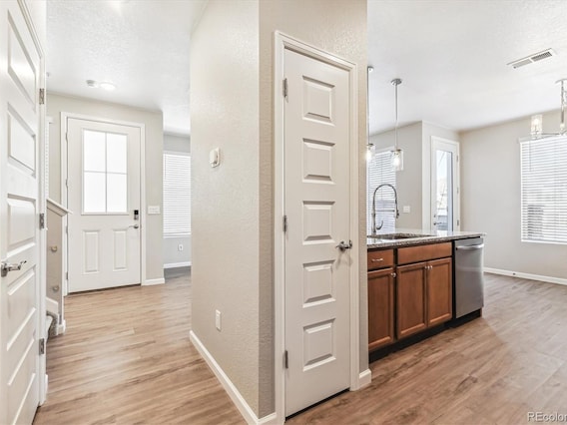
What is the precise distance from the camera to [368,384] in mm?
1933

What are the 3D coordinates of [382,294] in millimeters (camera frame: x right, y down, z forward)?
(746, 622, 2227)

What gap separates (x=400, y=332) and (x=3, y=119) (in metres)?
2.72

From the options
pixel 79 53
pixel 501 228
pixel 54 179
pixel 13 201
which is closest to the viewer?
pixel 13 201

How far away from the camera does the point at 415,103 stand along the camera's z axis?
427cm

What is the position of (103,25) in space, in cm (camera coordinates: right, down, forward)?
(-149, -155, 234)

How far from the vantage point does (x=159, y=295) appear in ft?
12.6

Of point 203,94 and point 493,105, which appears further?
point 493,105

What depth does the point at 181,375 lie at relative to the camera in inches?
78.3

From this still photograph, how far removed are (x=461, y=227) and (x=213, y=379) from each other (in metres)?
5.55

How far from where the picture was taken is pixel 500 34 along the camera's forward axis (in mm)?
2623

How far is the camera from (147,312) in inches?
126

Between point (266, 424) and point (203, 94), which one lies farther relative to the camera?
point (203, 94)

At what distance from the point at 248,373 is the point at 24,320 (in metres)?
1.15

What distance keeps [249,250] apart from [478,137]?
18.8ft

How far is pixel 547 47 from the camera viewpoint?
283 centimetres

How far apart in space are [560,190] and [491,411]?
4.48 metres

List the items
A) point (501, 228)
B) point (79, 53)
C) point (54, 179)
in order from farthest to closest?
point (501, 228) → point (54, 179) → point (79, 53)

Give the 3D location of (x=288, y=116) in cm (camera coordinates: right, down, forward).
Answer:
(3, -52, 158)

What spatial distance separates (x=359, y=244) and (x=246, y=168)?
89cm

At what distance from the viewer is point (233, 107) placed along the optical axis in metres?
1.75

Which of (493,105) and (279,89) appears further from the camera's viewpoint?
(493,105)

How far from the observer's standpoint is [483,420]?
1.63m
